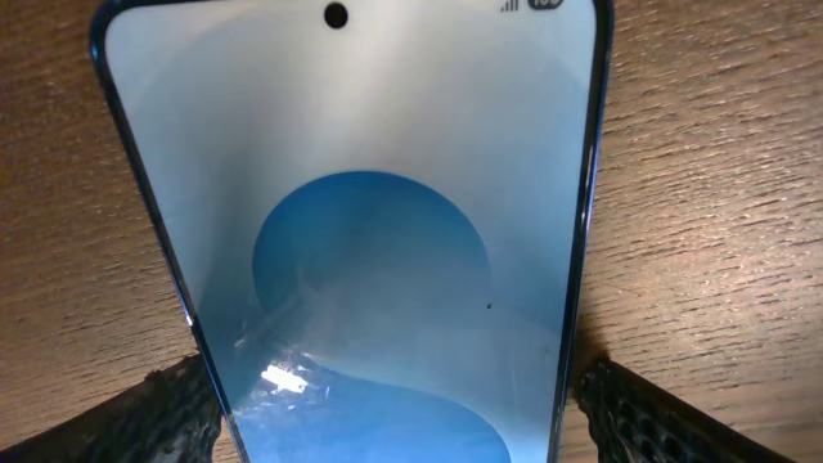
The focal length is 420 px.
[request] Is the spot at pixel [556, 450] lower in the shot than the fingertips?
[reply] Yes.
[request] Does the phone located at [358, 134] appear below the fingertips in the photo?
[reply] No.
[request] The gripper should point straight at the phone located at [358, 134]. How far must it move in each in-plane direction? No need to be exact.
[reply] Left: 1cm / up: 6cm.
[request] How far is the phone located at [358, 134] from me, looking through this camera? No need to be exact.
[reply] 7cm.
